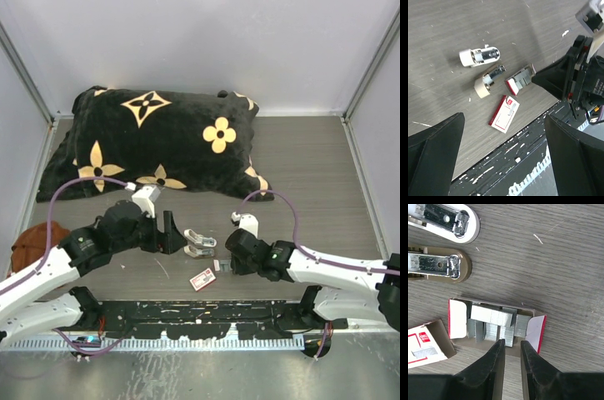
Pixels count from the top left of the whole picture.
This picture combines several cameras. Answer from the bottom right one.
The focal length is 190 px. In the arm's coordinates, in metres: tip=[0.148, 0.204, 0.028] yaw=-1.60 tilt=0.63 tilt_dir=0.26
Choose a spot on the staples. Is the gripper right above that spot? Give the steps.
Staples: at (491, 324)
Where the gripper would land: (515, 339)
Gap right in the picture ≈ -0.021 m
Gap up in the picture ≈ 0.011 m
Picture right, in the arm's axes = (cos(yaw), sin(yaw)) = (cos(-1.60), sin(-1.60)) = (-0.029, -1.000)
Picture up, in the arm's axes = (-sin(yaw), cos(yaw)) = (1.000, -0.029)
Move = gap right × picture right + gap up × picture up = -0.021 × (-0.029, -1.000) + 0.011 × (1.000, -0.029) = (0.012, 0.021) m
Target = tip + move = (0.148, 0.204) + (0.012, 0.021) = (0.160, 0.225) m
Distance to move = √(0.012² + 0.021²) = 0.024 m
Lined up (within 0.02 m)? 0.024 ≥ 0.02, so no
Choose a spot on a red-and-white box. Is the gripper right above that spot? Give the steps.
Red-and-white box: at (414, 346)
Where the gripper would land: (515, 339)
Gap right in the picture ≈ -0.094 m
Gap up in the picture ≈ -0.011 m
Picture right, in the arm's axes = (cos(yaw), sin(yaw)) = (cos(-1.60), sin(-1.60)) = (-0.029, -1.000)
Picture up, in the arm's axes = (-sin(yaw), cos(yaw)) = (1.000, -0.029)
Move = gap right × picture right + gap up × picture up = -0.094 × (-0.029, -1.000) + (-0.011) × (1.000, -0.029) = (-0.008, 0.094) m
Target = tip + move = (0.148, 0.204) + (-0.008, 0.094) = (0.140, 0.298) m
Distance to move = √((-0.008)² + 0.094²) = 0.094 m
Lined up (within 0.02 m)? 0.094 ≥ 0.02, so no
